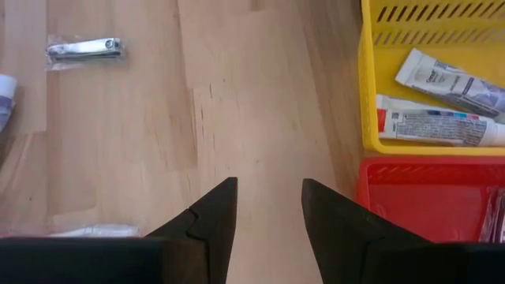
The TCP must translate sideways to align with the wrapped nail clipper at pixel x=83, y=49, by 16.8 cm to the left.
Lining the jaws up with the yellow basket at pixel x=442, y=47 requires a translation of 15.1 cm to the right and 5.6 cm up.
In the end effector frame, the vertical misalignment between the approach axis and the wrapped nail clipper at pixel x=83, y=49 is 5.5 cm up.
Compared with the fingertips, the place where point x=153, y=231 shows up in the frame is lower.
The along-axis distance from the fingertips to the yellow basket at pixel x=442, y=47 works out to 13.4 cm.
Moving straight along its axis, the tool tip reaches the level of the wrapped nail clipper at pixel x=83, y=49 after 15.6 cm.
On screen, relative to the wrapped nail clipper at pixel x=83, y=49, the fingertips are lower.
